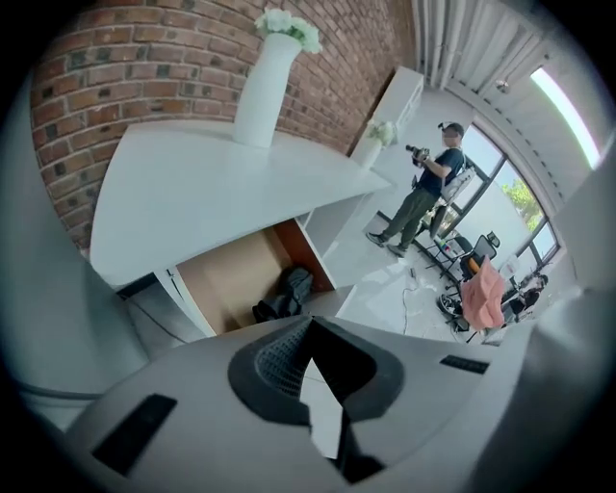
The distance between the lens and the point at [396, 284] is one hundred forty-three centimetres.
The direct distance between the point at [329, 184] and the dark folded umbrella @ [286, 294] works out to twenty-four centimetres.
The distance of the point at [414, 168] from the open drawer @ [226, 278] is about two hundred ninety-six centimetres.
From the camera's viewpoint, the farther of the open drawer @ [226, 278] and the point at [414, 168] is the point at [414, 168].
Depth comparison of the point at [291, 284] and the point at [299, 258]: the farther is the point at [299, 258].
Going straight from the point at [396, 284] to the point at [299, 258] covers one hundred forty-six centimetres.
The picture puts the point at [329, 184] at a depth of twenty-seven centimetres.
Comparing the point at [379, 179] with the dark folded umbrella @ [286, 294], the nearer to the camera is the dark folded umbrella @ [286, 294].
